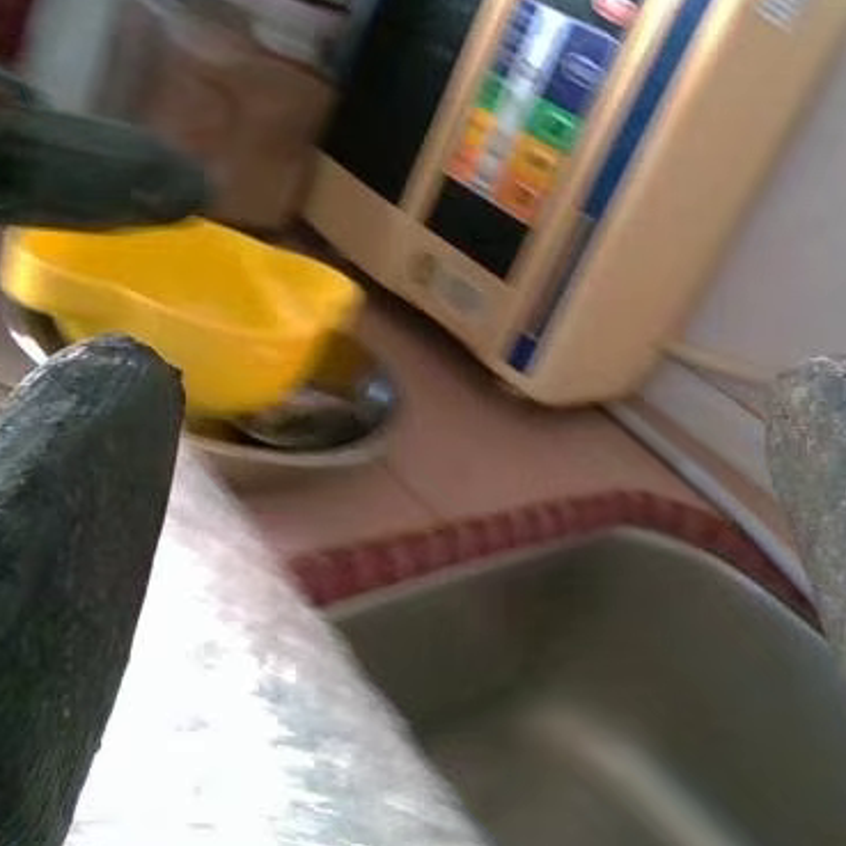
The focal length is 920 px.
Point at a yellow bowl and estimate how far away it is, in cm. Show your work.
Location: (207, 324)
Opposite edges: (5, 246), (315, 359)
Apparent span = sqrt((315 - 5)**2 + (359 - 246)**2) = 330 px
Real span ~ 11.8 cm
Distance = focal length * real span / apparent span = 920 * 11.8 / 330 = 32.9 cm
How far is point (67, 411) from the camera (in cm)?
7.5
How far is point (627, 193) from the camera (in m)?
0.44
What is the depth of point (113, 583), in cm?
7.8
